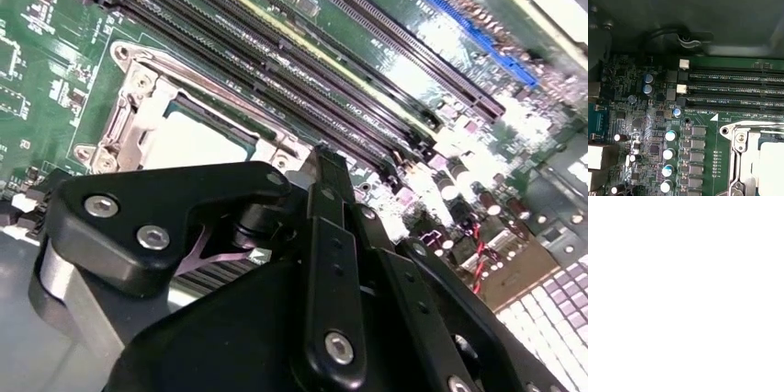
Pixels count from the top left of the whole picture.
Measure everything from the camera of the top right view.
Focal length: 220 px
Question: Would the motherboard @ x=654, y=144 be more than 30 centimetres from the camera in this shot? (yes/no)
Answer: no

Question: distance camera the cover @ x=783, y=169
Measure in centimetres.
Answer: It's roughly 16.6 centimetres from the lens.

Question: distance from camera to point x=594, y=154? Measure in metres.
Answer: Maybe 0.159 metres.

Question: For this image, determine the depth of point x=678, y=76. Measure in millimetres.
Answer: Roughly 178 millimetres from the viewpoint.

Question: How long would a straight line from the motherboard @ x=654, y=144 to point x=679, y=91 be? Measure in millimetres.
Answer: 49 millimetres or so.

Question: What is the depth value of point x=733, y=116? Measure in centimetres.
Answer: 17.8 centimetres.

